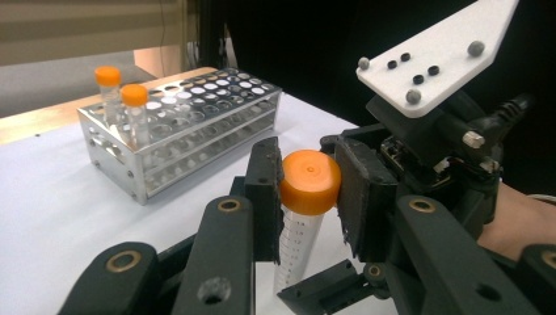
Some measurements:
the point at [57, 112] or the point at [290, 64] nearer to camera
the point at [57, 112]
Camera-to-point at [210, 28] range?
1.426m
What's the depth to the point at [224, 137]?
0.378m
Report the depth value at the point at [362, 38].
1.026m
